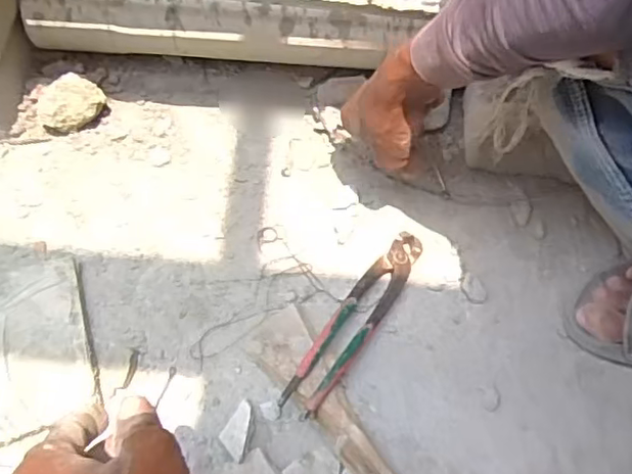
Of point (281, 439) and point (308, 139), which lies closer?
point (281, 439)

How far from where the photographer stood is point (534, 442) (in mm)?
570

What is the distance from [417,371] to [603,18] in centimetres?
35.8

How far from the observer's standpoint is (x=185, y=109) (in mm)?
717

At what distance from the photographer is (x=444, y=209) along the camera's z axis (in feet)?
2.18

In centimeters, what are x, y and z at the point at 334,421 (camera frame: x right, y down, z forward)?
(1.6, 16.0, 54.6)

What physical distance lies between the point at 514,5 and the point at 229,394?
1.322 feet

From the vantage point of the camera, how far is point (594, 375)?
59.8 centimetres

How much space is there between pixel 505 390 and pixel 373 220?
0.21 meters

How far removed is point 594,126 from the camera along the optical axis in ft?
1.54

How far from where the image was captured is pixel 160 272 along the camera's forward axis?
63.1 centimetres

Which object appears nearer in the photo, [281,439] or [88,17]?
[281,439]

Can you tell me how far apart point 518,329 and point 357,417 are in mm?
181

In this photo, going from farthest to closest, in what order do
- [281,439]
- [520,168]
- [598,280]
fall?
[520,168], [598,280], [281,439]

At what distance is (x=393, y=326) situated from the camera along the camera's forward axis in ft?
2.00

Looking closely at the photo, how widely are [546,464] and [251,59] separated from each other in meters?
0.51

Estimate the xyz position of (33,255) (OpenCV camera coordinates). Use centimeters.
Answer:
(-28.5, 1.9, 63.3)

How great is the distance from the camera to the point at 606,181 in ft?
1.59

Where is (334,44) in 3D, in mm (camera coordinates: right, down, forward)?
(20, -207, 676)

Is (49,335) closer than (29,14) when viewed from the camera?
Yes

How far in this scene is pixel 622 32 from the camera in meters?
0.35

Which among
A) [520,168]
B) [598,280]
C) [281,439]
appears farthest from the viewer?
[520,168]

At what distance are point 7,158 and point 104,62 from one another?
0.509 ft
